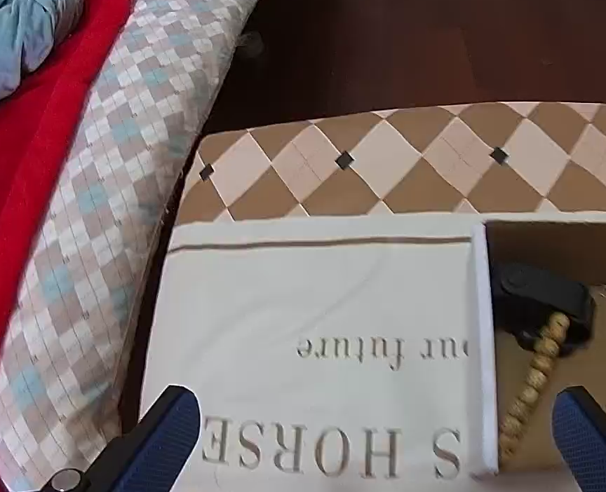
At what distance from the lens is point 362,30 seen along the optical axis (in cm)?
120.2

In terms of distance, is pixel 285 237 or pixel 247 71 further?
pixel 247 71

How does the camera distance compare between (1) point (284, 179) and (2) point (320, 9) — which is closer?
(1) point (284, 179)

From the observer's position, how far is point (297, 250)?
0.302 metres

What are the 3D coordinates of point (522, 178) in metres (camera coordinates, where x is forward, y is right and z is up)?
(0.286, 0.159, 0.052)

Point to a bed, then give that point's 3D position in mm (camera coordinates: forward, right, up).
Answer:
(146, 55), at (488, -206, 241)

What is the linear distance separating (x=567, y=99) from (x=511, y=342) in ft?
3.107

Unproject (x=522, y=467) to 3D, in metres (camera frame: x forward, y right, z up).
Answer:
(0.191, 0.116, -0.122)

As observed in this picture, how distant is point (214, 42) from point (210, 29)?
28 mm

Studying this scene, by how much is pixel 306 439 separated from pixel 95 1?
68.6 cm

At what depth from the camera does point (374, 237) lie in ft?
0.954

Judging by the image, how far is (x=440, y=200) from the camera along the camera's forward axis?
293mm

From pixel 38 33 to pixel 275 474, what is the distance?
57.8cm

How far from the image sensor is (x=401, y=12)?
1222 millimetres

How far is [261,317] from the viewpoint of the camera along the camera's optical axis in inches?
11.09

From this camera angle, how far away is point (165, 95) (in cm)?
45.8

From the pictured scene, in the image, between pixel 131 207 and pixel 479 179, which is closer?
pixel 479 179

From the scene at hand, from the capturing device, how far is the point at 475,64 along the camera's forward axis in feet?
3.329
